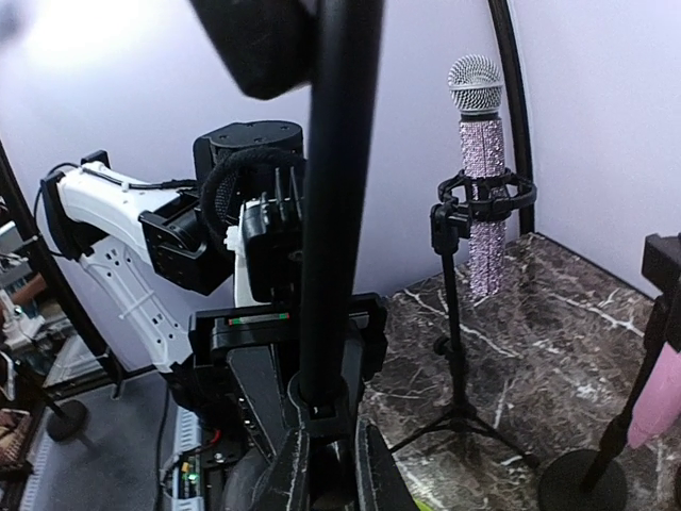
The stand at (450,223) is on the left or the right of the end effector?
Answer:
The stand at (450,223)? right.
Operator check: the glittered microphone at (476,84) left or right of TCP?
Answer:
Easy: right.
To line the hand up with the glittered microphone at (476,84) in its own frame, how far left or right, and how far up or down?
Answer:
Shift 12.0 cm right and 10.2 cm up.
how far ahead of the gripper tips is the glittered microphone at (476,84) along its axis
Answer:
About 24.0 cm.
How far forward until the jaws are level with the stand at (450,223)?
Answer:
It's 19.7 cm.
